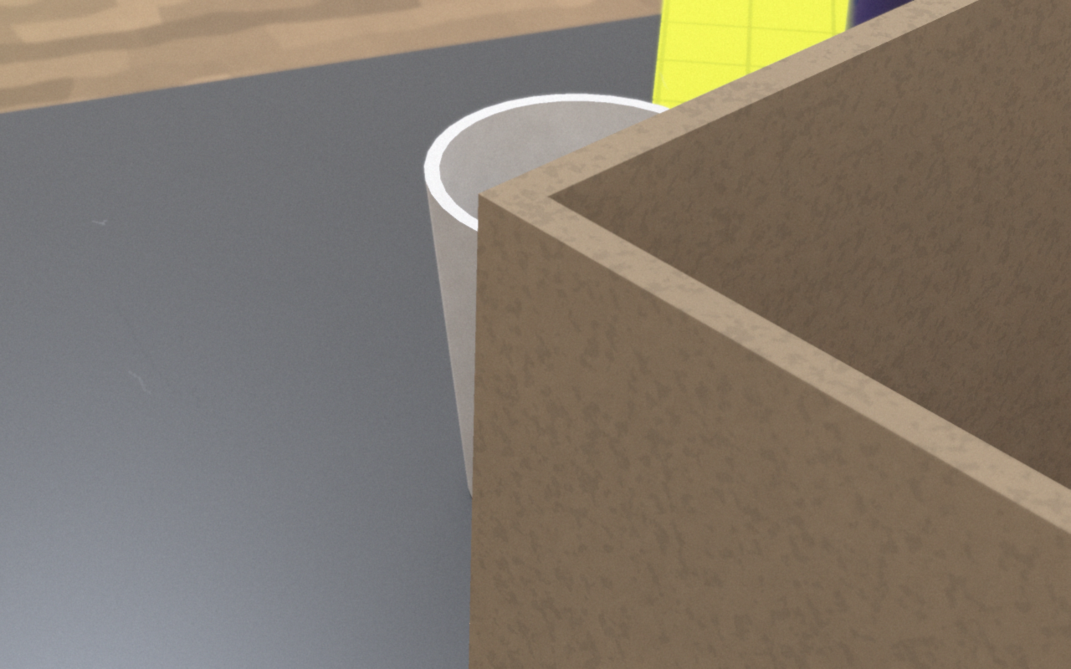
What's the depth to the surface at x=463, y=462? Report lengths in centimeters. A rough figure will do. Return JSON. -> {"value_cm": 53}
Could you estimate how far the surface at x=607, y=605 is from the camera? Report lengths in centimeters. A rough figure will do. Return JSON. -> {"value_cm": 31}
Tell me the distance from the camera to the surface at x=834, y=596. Report lengths in centimeters. A rough figure will do. Return JSON. -> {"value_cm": 27}
Would the surface at x=875, y=334 be more than 86 cm from the camera in this shot? Return JSON. -> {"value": false}
Quick one: depth of the surface at x=455, y=111? Report lengths in centimeters. A rough figure will do. Return JSON. -> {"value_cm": 67}
